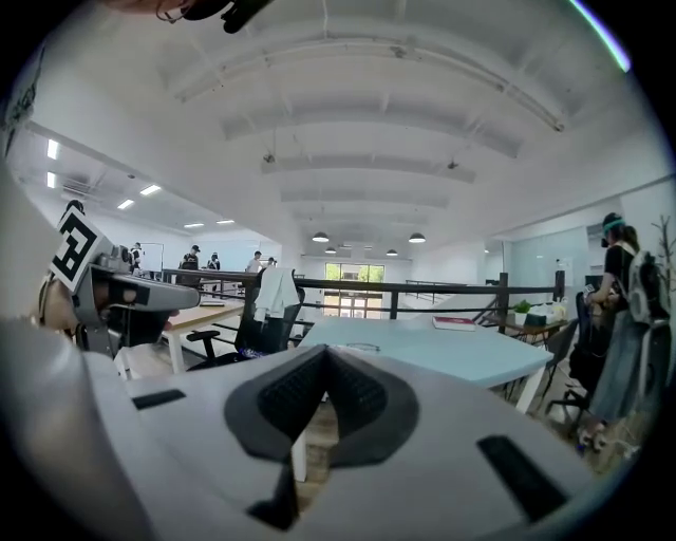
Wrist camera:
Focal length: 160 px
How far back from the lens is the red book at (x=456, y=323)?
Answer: ~2.8 feet
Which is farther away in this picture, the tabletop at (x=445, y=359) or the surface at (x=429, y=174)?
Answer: the surface at (x=429, y=174)
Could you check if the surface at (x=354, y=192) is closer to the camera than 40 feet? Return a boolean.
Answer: true
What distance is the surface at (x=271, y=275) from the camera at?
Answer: ~4.0 feet
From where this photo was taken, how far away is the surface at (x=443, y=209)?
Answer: ~15.5 feet
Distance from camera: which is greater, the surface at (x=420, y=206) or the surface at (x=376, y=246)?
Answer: the surface at (x=376, y=246)
